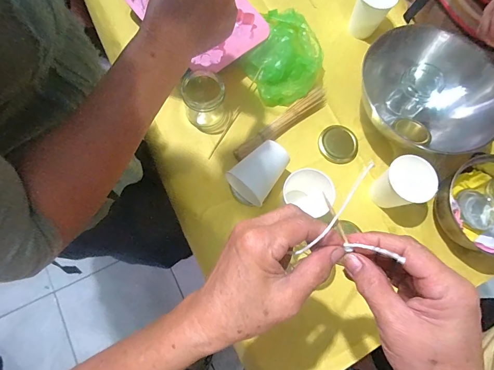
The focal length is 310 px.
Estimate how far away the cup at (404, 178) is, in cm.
48.5
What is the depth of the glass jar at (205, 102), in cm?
51.8
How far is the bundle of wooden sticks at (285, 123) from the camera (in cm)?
53.8
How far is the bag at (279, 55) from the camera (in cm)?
56.3
